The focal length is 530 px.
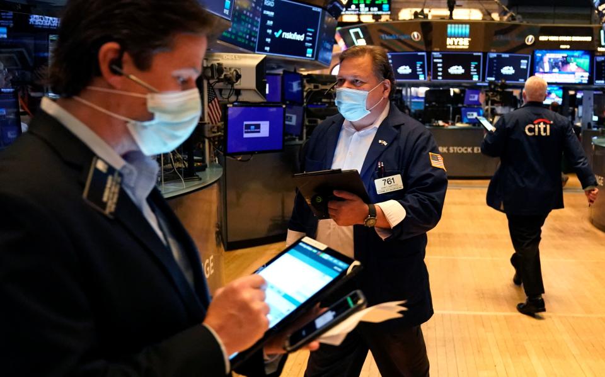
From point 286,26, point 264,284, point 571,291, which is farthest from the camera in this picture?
point 286,26

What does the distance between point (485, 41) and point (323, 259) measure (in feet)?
34.1

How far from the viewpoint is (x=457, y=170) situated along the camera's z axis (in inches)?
424

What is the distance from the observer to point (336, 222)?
6.75 feet

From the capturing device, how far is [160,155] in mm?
3689

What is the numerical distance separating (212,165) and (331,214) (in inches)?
102

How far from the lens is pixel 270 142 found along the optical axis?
221 inches

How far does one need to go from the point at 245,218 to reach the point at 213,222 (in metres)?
2.40

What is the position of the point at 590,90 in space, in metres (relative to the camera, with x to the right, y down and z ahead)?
(6.07, -2.06, 11.22)

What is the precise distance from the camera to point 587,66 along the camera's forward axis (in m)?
10.9

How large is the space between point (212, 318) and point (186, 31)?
1.64ft

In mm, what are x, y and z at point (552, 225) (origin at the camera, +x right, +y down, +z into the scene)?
(3268, 486, 6957)

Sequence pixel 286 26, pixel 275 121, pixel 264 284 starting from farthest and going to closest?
pixel 286 26
pixel 275 121
pixel 264 284

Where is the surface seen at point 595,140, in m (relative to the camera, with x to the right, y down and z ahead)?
(3.84, -0.63, 6.98)

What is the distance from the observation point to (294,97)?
6.81 metres

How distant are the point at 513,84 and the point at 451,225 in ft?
17.1

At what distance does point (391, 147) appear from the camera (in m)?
2.17

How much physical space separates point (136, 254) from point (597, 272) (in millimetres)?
5307

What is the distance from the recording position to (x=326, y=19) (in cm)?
722

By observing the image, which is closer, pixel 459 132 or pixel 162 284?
pixel 162 284

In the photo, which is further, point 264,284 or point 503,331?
point 503,331

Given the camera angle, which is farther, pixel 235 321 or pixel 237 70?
pixel 237 70

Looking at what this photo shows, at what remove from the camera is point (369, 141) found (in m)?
2.26
